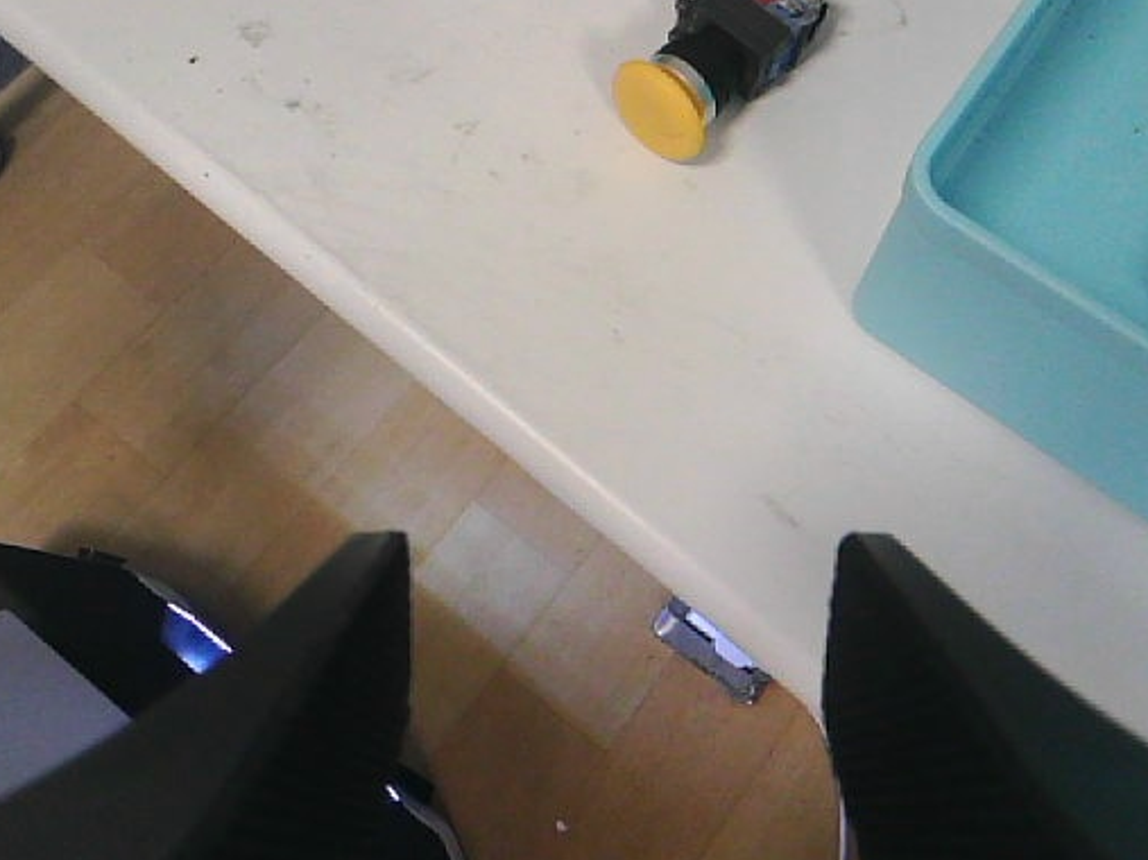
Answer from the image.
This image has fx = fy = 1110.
The true width of the yellow button at (657, 100) is 3.7 centimeters.
The camera depth at the yellow button at (657, 100) is 36.7 centimeters.
